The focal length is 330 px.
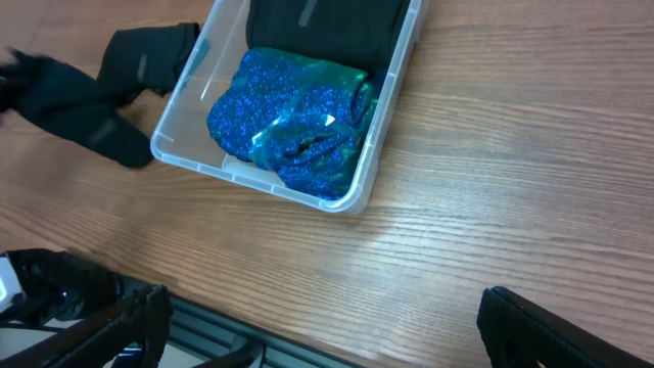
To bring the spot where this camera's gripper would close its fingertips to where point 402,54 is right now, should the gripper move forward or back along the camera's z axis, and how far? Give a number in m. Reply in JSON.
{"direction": "forward", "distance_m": 0.251}

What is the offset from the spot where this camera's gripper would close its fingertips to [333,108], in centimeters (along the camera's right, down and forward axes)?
(1.1, -12.0, 28.7)

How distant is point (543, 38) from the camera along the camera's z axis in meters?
0.44

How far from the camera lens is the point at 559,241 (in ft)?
1.22

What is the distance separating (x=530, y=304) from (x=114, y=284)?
558 millimetres

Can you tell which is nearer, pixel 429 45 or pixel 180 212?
pixel 429 45

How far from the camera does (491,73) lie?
0.45 meters

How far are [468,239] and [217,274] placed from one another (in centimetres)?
35.0

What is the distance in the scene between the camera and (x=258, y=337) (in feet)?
1.44

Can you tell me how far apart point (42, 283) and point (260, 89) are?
355mm

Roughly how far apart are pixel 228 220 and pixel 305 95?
0.757ft

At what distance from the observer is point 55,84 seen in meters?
0.46

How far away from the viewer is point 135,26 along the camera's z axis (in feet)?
2.32

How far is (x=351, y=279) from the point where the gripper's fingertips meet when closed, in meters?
0.35

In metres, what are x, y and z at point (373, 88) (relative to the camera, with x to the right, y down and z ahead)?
(0.063, -0.120, 0.421)

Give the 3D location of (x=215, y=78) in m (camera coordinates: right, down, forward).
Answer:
(-0.156, -0.150, 0.474)

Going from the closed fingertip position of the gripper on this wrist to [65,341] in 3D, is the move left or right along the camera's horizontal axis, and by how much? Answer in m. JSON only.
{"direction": "left", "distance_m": 0.048}

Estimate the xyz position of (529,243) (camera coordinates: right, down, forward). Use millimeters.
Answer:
(238, 71, 381)

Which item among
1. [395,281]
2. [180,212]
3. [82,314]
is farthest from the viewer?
[180,212]

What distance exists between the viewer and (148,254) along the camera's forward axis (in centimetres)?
53.2

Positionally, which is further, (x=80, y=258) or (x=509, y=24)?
(x=80, y=258)

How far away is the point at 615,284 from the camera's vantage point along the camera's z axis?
1.140 feet

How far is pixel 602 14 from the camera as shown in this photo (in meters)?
0.43

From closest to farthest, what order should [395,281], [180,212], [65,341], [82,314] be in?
[65,341] → [395,281] → [82,314] → [180,212]

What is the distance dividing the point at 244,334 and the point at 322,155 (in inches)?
10.55

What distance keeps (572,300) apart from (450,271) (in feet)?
0.41

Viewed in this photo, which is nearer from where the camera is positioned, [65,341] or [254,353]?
[65,341]
